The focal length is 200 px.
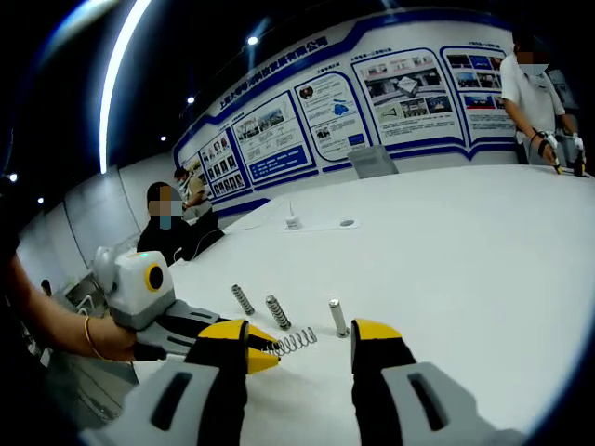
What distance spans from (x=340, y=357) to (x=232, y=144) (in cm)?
331.0

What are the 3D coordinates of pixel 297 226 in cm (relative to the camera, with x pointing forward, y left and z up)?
(60.6, 1.0, 1.0)

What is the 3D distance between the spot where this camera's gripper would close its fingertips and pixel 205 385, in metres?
0.09

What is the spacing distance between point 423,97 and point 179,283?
236.7 centimetres

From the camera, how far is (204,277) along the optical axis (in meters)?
0.50

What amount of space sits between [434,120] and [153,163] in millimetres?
5506

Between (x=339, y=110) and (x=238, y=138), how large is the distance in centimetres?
167.8

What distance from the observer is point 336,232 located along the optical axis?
50.2 centimetres

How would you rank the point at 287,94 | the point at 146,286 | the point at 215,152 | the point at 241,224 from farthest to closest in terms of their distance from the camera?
the point at 215,152 > the point at 287,94 > the point at 241,224 > the point at 146,286

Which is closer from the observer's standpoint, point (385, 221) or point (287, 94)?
point (385, 221)

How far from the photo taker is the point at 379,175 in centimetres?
138.1

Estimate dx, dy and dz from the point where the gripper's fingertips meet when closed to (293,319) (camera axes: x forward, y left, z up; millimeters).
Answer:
(142, 16, -70)

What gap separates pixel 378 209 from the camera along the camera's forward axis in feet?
1.80

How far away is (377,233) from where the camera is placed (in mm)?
420

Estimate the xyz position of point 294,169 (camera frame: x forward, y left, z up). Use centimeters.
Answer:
(258.6, 9.4, 82.2)

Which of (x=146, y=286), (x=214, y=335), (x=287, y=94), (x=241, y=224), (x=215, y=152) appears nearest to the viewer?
(x=214, y=335)

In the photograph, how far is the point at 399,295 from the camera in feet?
0.78

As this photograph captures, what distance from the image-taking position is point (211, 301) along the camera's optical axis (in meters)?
0.37

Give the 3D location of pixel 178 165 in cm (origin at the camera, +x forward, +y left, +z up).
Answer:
(403.9, 310.8, 161.3)

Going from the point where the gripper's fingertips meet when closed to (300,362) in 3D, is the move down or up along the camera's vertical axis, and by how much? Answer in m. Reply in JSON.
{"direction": "down", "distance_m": 0.095}

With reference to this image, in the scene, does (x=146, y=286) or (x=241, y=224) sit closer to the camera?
(x=146, y=286)

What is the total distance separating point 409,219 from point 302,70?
7.696 feet

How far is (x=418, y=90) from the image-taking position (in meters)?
1.33

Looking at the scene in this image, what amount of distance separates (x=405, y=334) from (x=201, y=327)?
0.23 metres

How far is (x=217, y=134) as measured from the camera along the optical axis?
2922mm

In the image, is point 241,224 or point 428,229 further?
point 241,224

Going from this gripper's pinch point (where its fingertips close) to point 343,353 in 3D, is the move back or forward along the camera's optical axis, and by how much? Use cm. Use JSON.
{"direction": "forward", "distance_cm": 6.2}
